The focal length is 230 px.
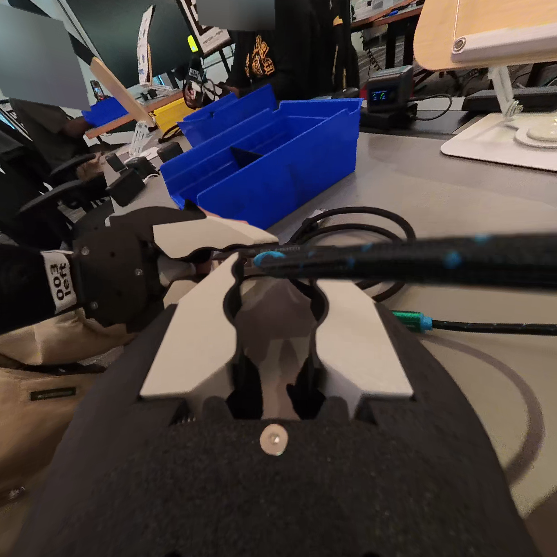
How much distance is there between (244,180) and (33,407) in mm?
309

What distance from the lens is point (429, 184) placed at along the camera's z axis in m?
0.328

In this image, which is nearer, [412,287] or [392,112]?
[412,287]

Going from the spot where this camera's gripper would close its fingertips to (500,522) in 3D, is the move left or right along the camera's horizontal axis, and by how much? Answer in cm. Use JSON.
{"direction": "right", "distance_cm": 4.0}

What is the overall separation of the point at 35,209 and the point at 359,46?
4.294 m

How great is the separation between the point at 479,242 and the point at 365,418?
53 mm

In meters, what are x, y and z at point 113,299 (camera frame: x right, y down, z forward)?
(-0.122, 0.016, 0.173)

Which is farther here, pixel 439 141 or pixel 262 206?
pixel 439 141

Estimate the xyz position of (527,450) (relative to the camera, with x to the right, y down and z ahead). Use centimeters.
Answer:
(14.6, 10.1, 13.8)

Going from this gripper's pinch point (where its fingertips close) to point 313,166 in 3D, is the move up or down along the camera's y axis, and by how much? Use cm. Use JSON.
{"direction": "up", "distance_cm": 15.3}

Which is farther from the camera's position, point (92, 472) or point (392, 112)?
point (392, 112)

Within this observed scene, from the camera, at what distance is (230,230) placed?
17.0cm

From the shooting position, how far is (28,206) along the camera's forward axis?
0.807 m

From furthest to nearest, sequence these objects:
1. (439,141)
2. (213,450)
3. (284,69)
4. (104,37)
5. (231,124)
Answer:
(104,37), (284,69), (231,124), (439,141), (213,450)

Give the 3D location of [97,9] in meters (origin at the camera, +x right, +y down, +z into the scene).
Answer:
(-1.849, -2.754, 2.389)

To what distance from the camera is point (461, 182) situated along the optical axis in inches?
12.26

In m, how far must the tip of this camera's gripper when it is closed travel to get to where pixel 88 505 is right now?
0.128

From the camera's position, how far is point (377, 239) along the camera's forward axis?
0.941 feet

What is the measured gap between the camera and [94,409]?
0.192ft

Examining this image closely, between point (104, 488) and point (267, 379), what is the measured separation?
17.7cm

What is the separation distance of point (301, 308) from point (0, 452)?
265 mm

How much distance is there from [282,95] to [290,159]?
100.4cm

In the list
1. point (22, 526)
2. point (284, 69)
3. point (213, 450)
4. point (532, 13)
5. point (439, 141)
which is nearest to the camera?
point (213, 450)

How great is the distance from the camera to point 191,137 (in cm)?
81.3

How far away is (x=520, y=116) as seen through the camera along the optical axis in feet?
1.201

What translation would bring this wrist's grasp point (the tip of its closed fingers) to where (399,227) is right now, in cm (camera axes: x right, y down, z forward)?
(15.0, -4.9, 13.8)

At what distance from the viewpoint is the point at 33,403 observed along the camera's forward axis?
8.27 inches
